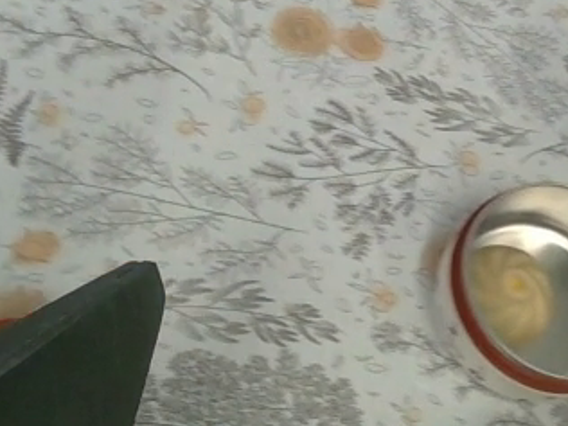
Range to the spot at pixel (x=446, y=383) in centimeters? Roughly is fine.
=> Roughly 42 cm from the viewpoint.
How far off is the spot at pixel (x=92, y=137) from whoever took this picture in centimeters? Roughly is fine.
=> That's 46 cm.
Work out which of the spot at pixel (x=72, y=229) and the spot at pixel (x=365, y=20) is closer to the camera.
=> The spot at pixel (x=72, y=229) is closer to the camera.
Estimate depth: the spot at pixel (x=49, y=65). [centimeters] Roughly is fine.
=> 48 cm from the camera.
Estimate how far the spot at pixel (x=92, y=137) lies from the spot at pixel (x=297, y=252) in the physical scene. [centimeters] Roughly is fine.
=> I'd say 14 cm.
